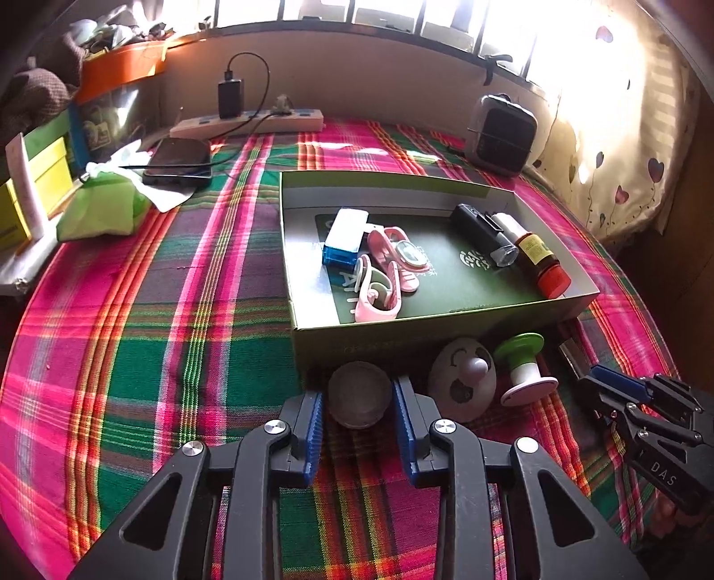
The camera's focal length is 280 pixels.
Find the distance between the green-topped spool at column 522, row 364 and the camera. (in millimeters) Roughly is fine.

124 mm

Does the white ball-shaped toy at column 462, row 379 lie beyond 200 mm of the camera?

no

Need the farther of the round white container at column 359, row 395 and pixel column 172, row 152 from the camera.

pixel column 172, row 152

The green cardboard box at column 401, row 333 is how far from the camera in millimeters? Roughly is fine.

117 mm

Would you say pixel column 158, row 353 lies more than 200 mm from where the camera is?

no

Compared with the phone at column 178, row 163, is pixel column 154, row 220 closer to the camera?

yes

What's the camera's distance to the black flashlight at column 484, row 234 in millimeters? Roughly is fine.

205 mm

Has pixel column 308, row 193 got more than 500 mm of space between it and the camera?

no

